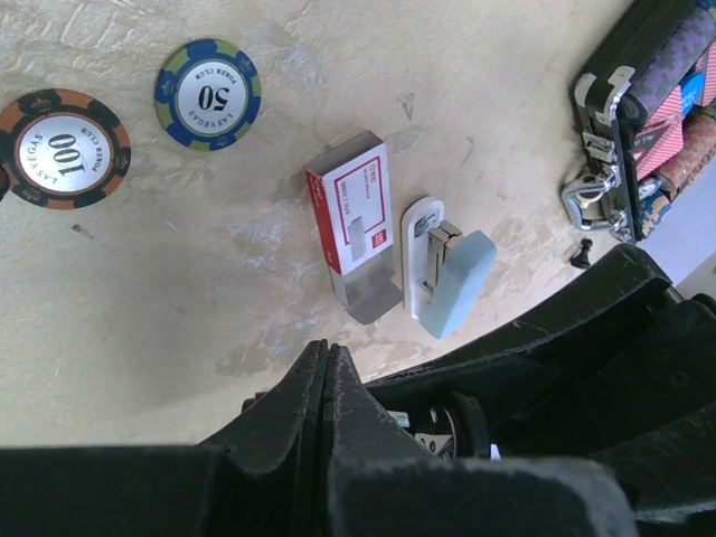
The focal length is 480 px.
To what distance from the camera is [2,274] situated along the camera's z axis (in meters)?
0.163

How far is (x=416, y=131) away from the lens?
0.256 m

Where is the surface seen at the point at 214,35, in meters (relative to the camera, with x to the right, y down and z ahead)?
(-0.049, -0.079, 0.163)

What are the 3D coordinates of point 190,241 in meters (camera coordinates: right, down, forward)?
(-0.071, -0.012, 0.204)

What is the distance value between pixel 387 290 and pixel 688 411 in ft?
0.587

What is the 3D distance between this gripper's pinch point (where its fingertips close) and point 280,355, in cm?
15.3

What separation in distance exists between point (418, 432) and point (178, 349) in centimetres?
13.0

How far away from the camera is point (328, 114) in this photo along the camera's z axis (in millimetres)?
214

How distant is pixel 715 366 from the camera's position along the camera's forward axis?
0.456 feet

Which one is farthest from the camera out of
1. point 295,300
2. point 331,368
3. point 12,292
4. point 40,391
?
point 295,300

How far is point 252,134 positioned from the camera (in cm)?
19.5

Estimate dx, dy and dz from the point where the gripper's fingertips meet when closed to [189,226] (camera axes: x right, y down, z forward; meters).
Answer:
(-0.061, -0.043, 0.052)

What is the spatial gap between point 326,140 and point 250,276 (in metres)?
0.076

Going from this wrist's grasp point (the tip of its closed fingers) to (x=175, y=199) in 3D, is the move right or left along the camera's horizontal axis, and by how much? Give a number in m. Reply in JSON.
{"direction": "left", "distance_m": 0.063}

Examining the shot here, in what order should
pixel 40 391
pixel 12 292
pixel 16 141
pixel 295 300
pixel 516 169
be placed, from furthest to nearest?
pixel 516 169 → pixel 295 300 → pixel 40 391 → pixel 12 292 → pixel 16 141

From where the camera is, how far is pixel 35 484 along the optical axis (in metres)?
0.031

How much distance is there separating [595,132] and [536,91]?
71 millimetres

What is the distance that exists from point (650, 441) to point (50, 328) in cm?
20.8

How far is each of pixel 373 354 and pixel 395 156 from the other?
6.64 inches

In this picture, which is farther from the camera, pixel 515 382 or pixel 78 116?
pixel 515 382

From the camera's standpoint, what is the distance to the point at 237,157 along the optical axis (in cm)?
19.6

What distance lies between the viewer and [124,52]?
149 millimetres

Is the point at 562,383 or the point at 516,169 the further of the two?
the point at 516,169

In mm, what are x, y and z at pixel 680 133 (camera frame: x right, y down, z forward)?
(292, -122, 434)

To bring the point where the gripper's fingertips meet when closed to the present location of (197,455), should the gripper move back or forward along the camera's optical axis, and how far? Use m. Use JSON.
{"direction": "back", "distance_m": 0.115}

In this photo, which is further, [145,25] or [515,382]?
[515,382]

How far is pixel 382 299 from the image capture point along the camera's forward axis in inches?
11.65
